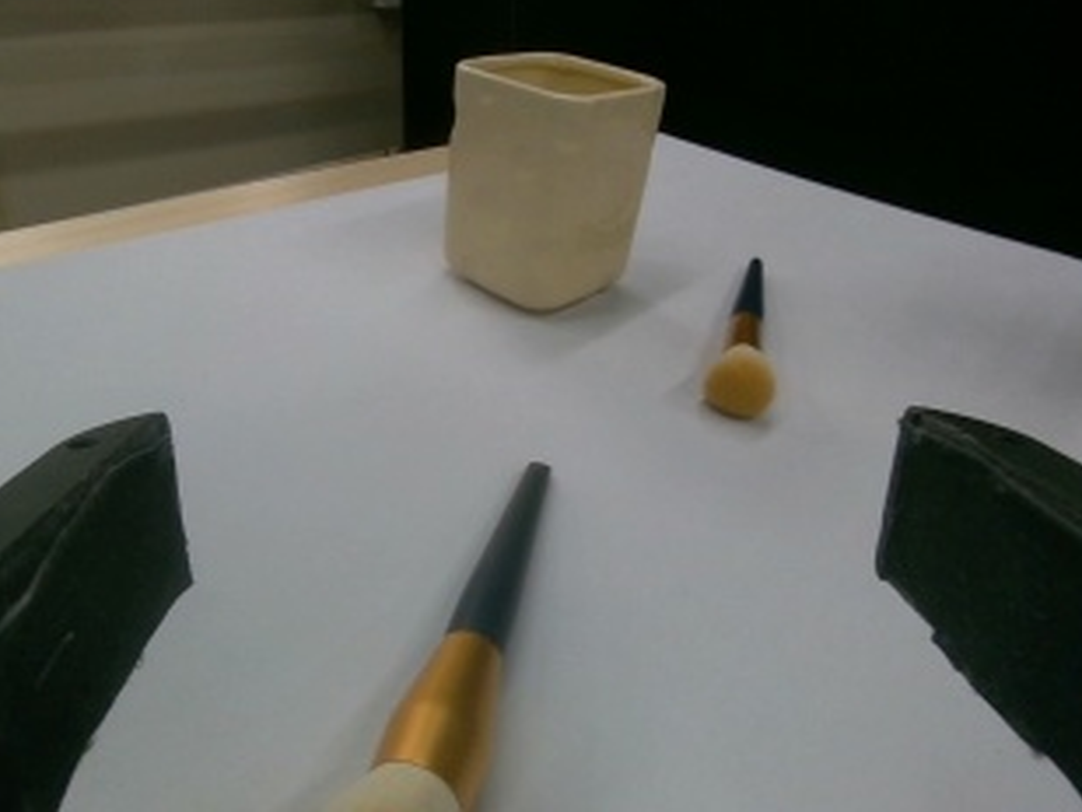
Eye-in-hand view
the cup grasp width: 9.5 centimetres
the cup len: 13.6 centimetres
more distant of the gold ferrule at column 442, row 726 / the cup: The cup
